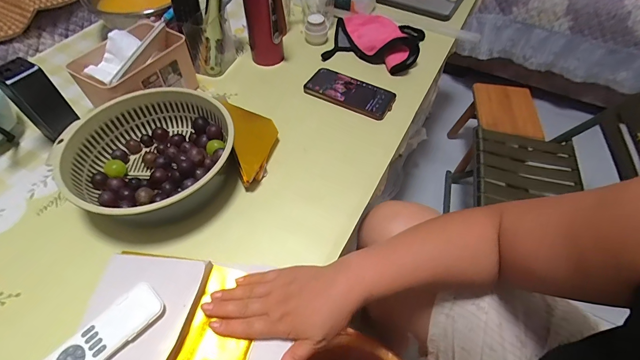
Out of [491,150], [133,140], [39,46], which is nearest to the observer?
[133,140]

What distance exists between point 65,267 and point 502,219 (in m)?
0.54

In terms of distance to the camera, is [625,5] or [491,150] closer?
[491,150]

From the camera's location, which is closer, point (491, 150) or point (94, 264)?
point (94, 264)

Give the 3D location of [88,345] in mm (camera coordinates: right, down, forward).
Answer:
(-246, 176, 345)

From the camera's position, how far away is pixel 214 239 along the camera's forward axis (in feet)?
1.50

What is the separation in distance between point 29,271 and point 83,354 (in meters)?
0.15

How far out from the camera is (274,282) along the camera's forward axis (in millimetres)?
377

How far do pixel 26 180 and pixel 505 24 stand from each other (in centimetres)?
147.7

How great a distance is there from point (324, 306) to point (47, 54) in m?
0.80

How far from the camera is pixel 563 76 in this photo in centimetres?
126.7

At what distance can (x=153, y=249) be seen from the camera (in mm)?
432

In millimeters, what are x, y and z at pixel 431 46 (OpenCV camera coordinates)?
(265, -319, 772)

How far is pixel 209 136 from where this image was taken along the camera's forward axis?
51.0cm

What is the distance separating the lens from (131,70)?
523 millimetres

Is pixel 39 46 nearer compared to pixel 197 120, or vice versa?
pixel 197 120

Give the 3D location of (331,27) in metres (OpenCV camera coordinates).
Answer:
(0.026, -0.353, 0.752)

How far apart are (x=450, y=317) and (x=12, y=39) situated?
1344mm

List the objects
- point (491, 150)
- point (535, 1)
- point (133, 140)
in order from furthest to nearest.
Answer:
1. point (535, 1)
2. point (491, 150)
3. point (133, 140)

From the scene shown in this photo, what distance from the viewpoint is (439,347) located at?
0.45 m

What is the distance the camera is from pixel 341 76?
0.63 metres

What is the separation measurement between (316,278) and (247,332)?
0.10 metres

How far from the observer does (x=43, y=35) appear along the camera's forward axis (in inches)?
40.53
